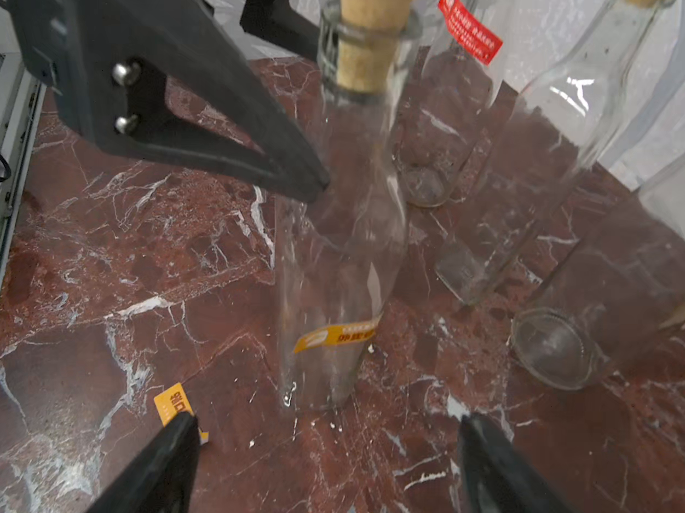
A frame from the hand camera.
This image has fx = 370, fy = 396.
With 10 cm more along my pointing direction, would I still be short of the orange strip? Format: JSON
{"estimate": false}
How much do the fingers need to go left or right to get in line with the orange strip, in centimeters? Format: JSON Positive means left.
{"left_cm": -0.5}
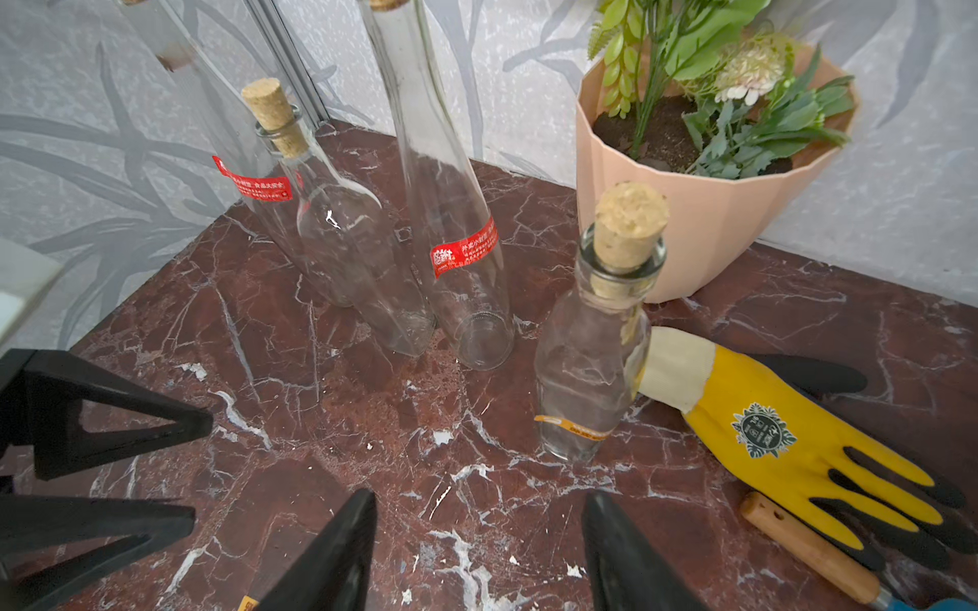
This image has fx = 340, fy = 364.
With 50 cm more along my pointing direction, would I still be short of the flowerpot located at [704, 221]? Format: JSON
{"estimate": false}
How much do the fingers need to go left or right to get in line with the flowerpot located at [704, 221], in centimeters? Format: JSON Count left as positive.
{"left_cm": -16.9}
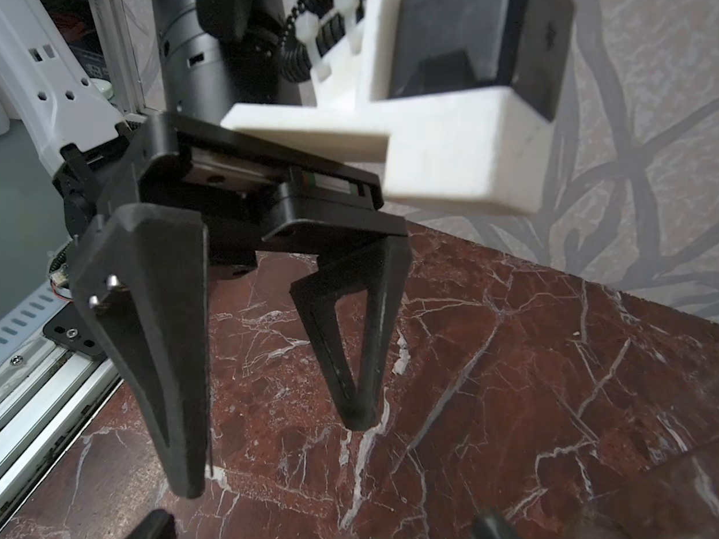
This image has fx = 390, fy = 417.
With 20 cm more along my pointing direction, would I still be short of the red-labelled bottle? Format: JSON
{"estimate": false}
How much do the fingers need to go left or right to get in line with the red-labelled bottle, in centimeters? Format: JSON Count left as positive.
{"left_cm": -20.2}
